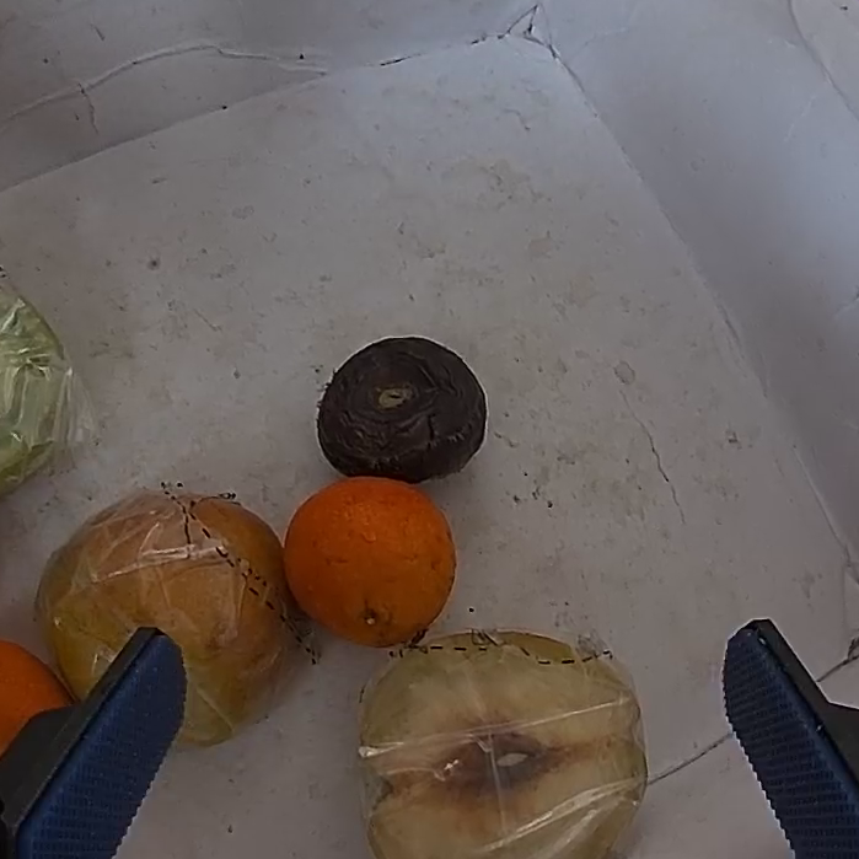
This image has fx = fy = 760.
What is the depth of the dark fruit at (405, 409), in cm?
18.4
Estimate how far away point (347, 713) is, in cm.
17.7
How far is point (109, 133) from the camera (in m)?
0.22
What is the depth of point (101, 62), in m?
0.20
